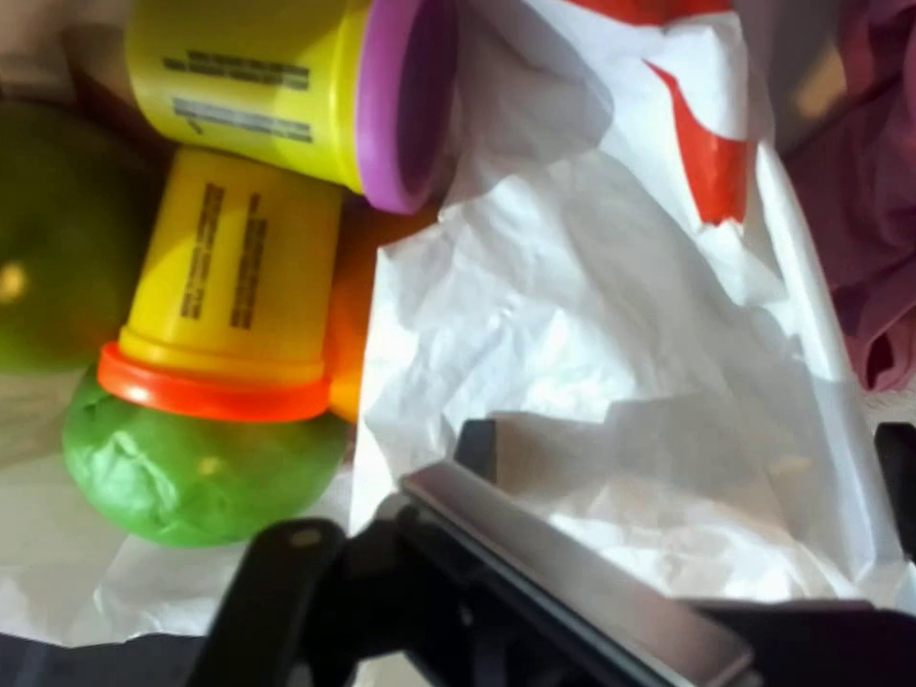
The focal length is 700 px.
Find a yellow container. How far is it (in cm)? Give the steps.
Pixel: (213, 356)
Edge pixels: (206, 416), (264, 165)
Span in pixels = sqrt((264 - 206)^2 + (416 - 165)^2) = 258 px
Actual span: about 5.6 cm
Distance from the camera = focal length * actual span / span in pixels = 700 * 5.6 / 258 = 15.2 cm
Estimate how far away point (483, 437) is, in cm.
14.1
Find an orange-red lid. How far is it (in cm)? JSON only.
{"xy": [213, 399], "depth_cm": 15.3}
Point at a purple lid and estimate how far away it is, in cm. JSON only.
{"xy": [408, 60], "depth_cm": 13.2}
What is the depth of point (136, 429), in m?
0.183
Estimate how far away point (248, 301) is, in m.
0.155
